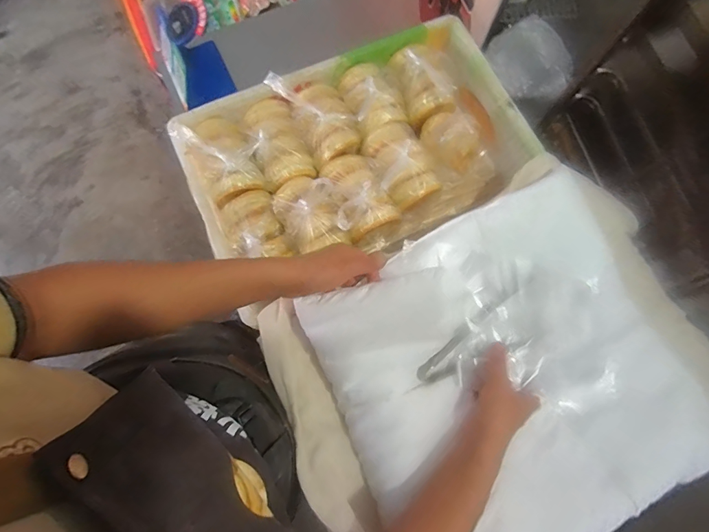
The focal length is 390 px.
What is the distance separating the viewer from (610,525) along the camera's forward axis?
499mm

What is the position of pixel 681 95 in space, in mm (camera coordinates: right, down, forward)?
(801, -416, 958)

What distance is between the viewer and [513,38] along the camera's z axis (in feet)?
5.132

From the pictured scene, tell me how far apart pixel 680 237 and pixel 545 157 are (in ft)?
2.334

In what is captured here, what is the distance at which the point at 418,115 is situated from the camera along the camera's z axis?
75.8cm

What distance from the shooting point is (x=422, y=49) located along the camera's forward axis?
781 millimetres

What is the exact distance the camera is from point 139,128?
71.56 inches

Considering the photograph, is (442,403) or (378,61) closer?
(442,403)

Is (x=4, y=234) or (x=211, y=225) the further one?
(x=4, y=234)

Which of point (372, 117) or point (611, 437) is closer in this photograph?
point (611, 437)

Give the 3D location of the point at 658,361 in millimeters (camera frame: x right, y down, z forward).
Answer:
(458, 143, 590)

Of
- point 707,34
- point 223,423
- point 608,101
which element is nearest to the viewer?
point 223,423

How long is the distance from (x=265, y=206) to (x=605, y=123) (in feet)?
3.371

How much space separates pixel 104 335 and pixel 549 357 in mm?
565

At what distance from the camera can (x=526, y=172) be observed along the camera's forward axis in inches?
27.11

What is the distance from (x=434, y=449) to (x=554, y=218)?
0.404 metres

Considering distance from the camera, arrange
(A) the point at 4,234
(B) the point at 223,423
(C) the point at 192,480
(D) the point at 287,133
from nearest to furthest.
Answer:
(C) the point at 192,480, (B) the point at 223,423, (D) the point at 287,133, (A) the point at 4,234

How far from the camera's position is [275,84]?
0.720m

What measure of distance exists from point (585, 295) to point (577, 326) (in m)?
0.057

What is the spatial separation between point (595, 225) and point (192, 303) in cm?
63.4

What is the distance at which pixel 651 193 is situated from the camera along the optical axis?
3.587ft

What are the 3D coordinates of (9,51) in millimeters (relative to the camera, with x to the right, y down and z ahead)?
(-1675, -1038, 1898)

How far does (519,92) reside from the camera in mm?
1508
